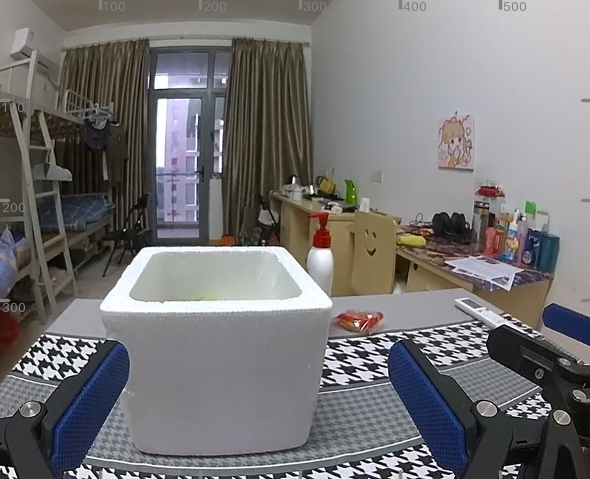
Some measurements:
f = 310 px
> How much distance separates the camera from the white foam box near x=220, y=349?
approx. 20 centimetres
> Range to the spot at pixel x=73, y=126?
approx. 213 centimetres
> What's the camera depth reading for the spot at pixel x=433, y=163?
approx. 164 centimetres
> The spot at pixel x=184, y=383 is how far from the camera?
approx. 20 centimetres
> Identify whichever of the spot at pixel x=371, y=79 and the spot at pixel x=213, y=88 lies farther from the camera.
the spot at pixel x=213, y=88
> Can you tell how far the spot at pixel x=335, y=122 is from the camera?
approx. 297 centimetres
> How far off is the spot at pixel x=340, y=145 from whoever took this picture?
approx. 292 centimetres
